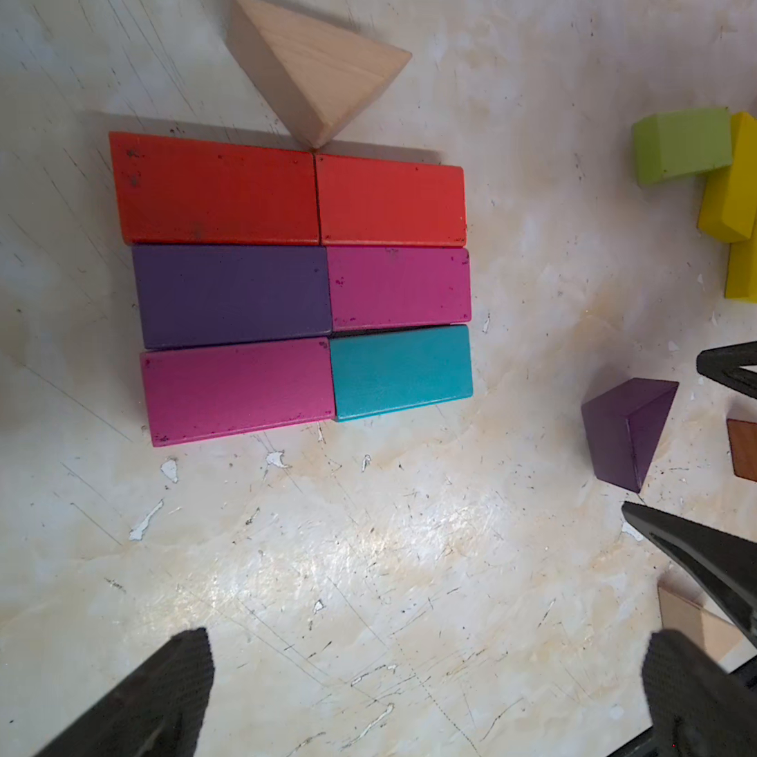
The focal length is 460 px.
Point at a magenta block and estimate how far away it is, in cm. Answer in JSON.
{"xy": [225, 390], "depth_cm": 15.5}
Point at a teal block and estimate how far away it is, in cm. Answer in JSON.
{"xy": [396, 370], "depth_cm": 18.3}
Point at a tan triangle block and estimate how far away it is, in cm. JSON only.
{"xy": [317, 70], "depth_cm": 14.4}
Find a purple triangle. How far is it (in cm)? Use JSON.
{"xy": [626, 413], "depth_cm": 22.8}
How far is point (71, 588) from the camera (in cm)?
15.4
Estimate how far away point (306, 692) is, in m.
0.196
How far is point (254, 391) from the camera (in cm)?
15.9
